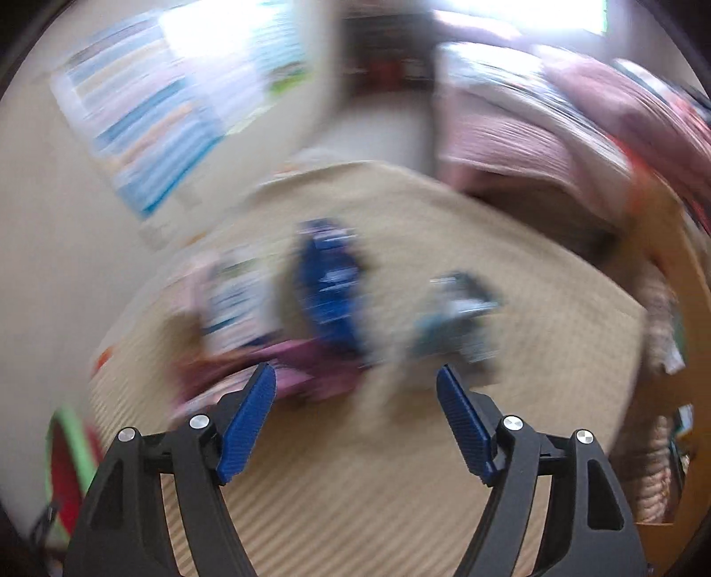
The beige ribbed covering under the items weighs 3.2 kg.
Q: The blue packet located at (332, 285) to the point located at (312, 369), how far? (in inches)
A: 2.4 in
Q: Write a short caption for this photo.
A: Gripper over a cluttered tabletop, blurred
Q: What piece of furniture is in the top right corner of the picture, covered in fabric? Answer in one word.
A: Bed
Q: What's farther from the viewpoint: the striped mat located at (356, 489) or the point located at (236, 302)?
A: the point located at (236, 302)
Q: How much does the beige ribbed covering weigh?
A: 3.2 kg
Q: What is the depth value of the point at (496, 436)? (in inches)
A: 2.6 in
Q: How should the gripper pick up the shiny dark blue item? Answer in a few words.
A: Gently, without crushing it
